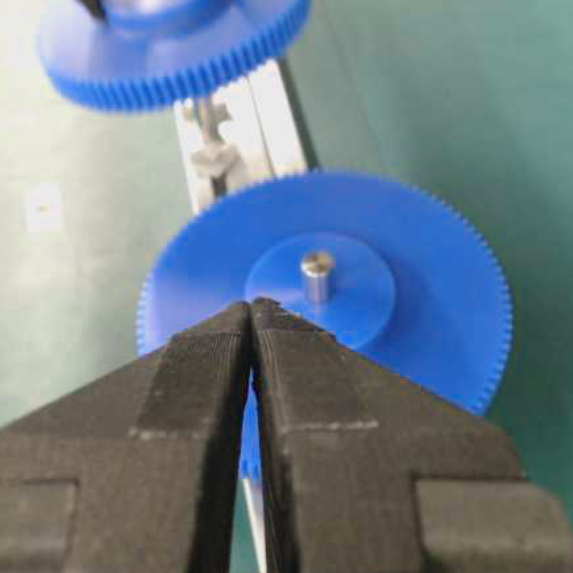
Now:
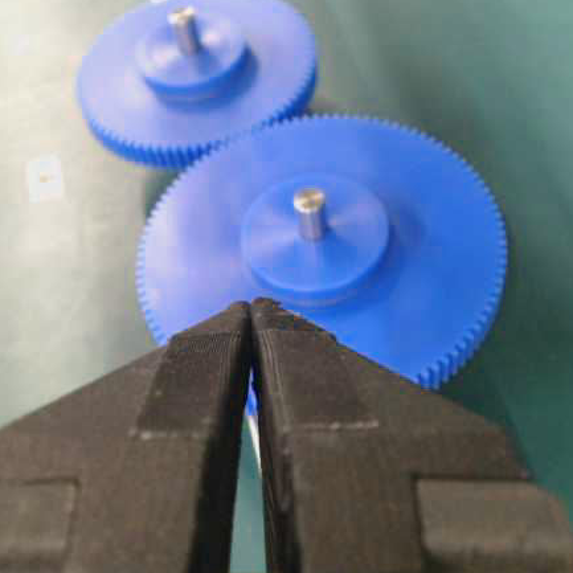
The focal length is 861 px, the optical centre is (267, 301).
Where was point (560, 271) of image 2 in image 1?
[560, 339]
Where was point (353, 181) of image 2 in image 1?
[362, 243]
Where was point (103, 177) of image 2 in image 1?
[104, 211]
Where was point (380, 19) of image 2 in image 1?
[390, 64]
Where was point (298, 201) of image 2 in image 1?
[306, 265]
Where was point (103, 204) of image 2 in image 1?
[103, 239]
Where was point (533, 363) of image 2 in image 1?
[530, 433]
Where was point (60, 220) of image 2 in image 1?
[57, 252]
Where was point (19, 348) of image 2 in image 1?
[10, 385]
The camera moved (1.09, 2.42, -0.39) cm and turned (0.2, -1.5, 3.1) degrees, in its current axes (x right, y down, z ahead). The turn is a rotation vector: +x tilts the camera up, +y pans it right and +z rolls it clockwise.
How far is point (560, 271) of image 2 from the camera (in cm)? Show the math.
Match in image 1: (560, 339)
Lens distortion: small
With the camera's turn undone = (560, 339) rotated by (-0.2, 1.5, -3.1) degrees = (587, 326)
Shift in y = 326 - 271 = 55 px
Pixels from centre = 326 - 301 = 25 px
Depth = (focal length * move down - pixels from centre * move ahead) / shift = (861 * 2.42 - 25 * (-0.39)) / 55 = (2083.62 - (-9.75)) / 55 = 2093.37 / 55 = 38.1 cm
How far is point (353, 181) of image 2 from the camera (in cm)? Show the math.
Match in image 1: (362, 243)
Lens distortion: small
With the camera's turn undone = (362, 243) rotated by (-0.2, 1.5, -3.1) degrees = (382, 240)
Shift in y = 240 - 181 = 59 px
Pixels from centre = 240 - 301 = -61 px
Depth = (focal length * move down - pixels from centre * move ahead) / shift = (861 * 2.42 - (-61) * (-0.39)) / 59 = (2083.62 - 23.79) / 59 = 2059.83 / 59 = 34.9 cm
